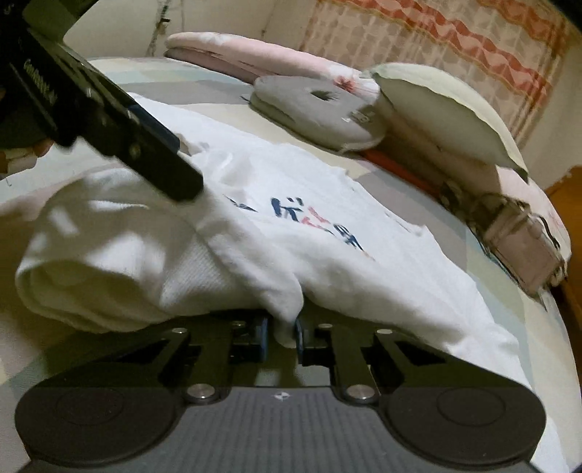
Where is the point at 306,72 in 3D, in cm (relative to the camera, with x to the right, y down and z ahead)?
(7.8, -55.4, 71.9)

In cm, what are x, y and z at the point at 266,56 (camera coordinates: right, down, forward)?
(-5.4, -68.0, 78.1)

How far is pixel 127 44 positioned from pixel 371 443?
6.781 ft

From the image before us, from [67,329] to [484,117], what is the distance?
707 millimetres

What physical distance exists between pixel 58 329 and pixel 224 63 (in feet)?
3.668

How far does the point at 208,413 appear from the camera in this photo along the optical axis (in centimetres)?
4.9

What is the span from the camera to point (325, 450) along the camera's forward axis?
4.0cm

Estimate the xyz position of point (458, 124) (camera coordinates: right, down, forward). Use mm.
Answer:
(388, -274, 455)

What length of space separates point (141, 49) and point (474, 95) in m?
1.931

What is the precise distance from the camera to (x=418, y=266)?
0.304m

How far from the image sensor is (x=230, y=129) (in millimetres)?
419

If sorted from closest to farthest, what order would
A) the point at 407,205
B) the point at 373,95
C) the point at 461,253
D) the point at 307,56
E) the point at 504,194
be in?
1. the point at 461,253
2. the point at 407,205
3. the point at 504,194
4. the point at 373,95
5. the point at 307,56

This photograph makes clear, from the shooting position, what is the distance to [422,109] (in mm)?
492

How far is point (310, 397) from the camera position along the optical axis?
0.055 meters

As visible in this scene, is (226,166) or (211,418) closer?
(211,418)

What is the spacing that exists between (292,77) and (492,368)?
742mm

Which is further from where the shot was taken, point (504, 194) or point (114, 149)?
point (504, 194)

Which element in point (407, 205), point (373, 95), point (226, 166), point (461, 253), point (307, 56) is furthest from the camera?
point (307, 56)

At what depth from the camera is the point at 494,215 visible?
505 millimetres

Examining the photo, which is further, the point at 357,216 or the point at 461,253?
the point at 461,253

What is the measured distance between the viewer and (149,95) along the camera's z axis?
1.564 ft

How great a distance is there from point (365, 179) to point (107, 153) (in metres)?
0.461

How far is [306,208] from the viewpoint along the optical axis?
316mm
